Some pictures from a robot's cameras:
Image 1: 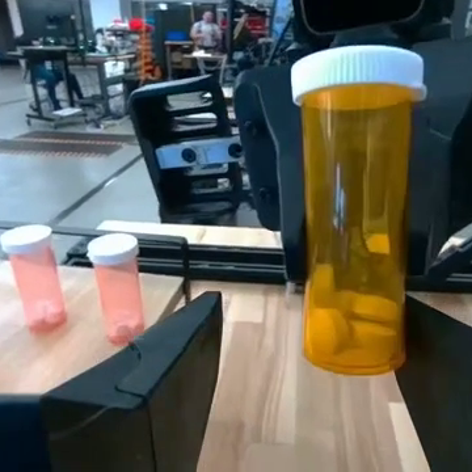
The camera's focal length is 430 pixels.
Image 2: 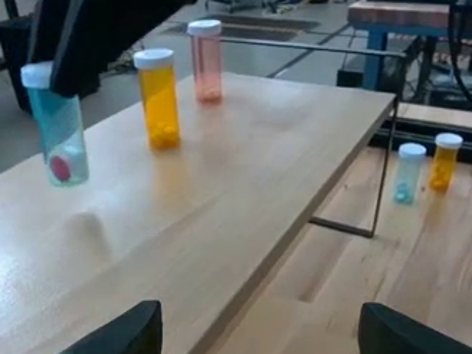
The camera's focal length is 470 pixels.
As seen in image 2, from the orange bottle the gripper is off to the right.
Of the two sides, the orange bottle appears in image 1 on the right.
